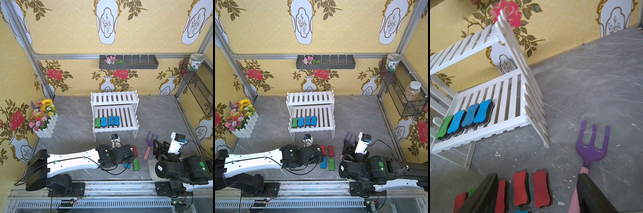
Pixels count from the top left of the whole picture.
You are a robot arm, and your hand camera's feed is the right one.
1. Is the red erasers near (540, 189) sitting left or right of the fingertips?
right
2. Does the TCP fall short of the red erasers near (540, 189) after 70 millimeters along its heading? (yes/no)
Yes.
